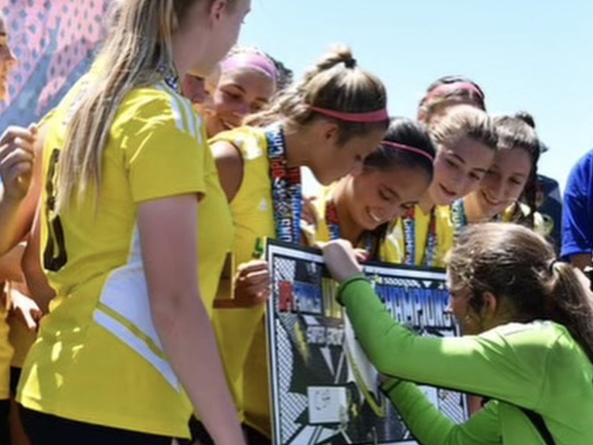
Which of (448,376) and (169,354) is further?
(448,376)

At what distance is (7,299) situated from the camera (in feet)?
9.35

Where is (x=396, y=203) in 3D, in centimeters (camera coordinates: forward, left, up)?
(328, -30, 6)

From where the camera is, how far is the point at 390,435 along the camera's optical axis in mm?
3092

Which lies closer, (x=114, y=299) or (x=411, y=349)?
(x=114, y=299)

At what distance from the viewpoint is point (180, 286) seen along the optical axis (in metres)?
1.91

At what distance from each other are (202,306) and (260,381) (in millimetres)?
1030

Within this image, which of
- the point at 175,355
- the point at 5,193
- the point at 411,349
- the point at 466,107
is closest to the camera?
the point at 175,355

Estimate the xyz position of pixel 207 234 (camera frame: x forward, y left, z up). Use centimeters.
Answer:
(206, 17, -2)

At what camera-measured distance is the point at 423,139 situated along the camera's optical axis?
11.1ft

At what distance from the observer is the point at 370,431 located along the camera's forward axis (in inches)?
119

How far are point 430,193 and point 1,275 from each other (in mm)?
1695

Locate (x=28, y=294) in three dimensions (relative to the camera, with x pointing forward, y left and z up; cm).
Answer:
(287, 70, -19)

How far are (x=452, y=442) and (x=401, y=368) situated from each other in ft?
1.33

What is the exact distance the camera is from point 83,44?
5.24 meters

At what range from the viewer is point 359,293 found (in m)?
2.90

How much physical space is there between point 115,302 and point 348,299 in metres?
1.04

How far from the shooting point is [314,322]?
2874mm

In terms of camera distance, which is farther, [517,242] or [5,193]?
[517,242]

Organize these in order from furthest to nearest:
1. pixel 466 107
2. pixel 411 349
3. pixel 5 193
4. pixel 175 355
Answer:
1. pixel 466 107
2. pixel 411 349
3. pixel 5 193
4. pixel 175 355

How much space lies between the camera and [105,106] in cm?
201

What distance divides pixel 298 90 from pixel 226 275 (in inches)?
25.2

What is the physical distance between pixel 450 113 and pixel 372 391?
1.44 m
